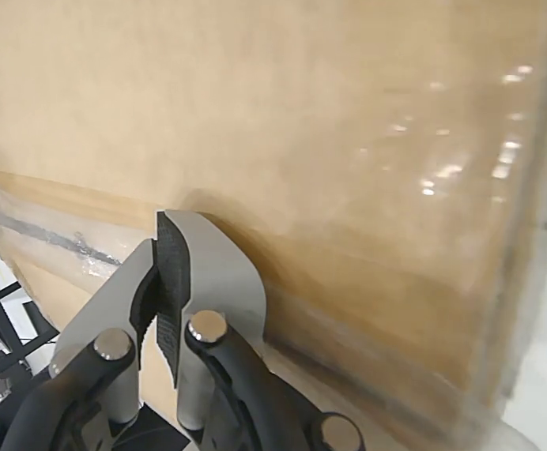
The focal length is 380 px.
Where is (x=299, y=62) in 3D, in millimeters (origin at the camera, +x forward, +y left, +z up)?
(80, -5, 33)

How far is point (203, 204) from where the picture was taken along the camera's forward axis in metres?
0.114

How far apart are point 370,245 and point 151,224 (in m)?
0.074

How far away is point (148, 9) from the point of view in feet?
0.307

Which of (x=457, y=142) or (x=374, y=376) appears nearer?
(x=457, y=142)

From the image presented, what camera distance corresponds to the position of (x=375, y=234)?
0.291ft

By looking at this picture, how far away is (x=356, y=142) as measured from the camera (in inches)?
3.22

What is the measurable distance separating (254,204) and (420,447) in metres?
0.073

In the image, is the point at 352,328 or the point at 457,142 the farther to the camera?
the point at 352,328

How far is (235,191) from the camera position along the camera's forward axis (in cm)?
10.5

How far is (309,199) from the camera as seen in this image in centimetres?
9.4

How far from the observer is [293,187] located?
0.095 metres

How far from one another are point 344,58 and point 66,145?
0.378ft

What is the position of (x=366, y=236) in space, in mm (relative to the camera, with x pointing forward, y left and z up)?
(90, -19, -3)

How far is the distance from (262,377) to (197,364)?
0.013m

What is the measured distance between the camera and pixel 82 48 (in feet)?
0.360

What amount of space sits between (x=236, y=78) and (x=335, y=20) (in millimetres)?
26

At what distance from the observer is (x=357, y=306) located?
0.099 meters

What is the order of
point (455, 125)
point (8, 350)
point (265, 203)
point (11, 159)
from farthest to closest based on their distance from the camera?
point (8, 350) > point (11, 159) > point (265, 203) > point (455, 125)

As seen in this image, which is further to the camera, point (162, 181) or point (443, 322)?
point (162, 181)

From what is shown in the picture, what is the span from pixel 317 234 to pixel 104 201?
0.282 feet

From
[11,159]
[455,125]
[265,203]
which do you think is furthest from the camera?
[11,159]

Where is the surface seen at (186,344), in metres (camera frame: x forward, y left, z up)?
(0.077, 0.018, -0.025)
